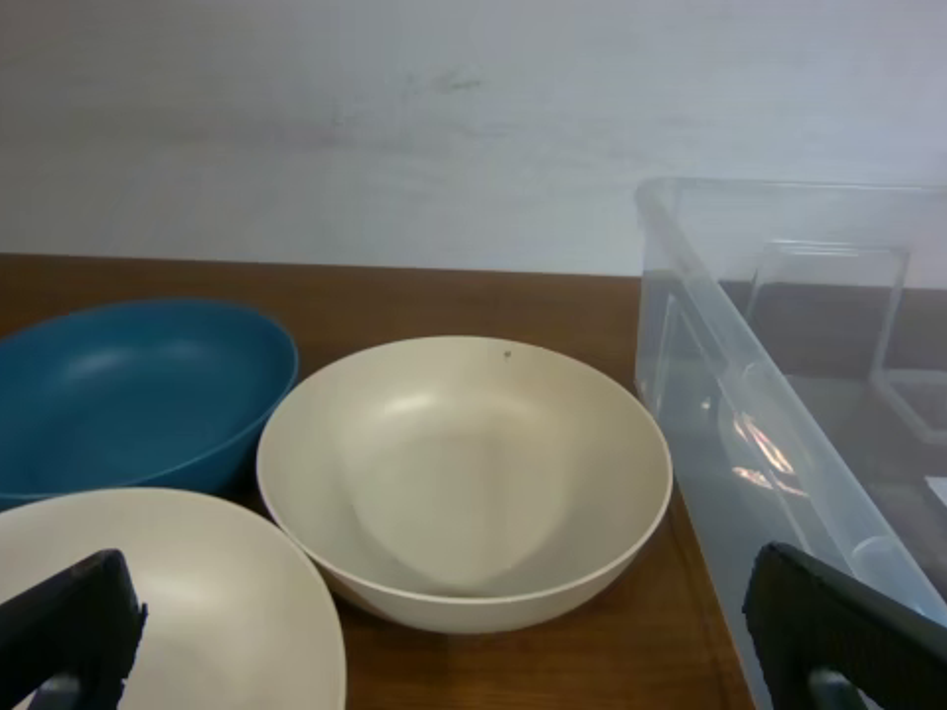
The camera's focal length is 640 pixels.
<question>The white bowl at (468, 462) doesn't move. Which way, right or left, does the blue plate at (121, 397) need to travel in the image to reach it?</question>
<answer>Right.</answer>
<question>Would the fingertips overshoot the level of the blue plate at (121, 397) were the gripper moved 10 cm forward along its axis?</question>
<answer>Nope.</answer>
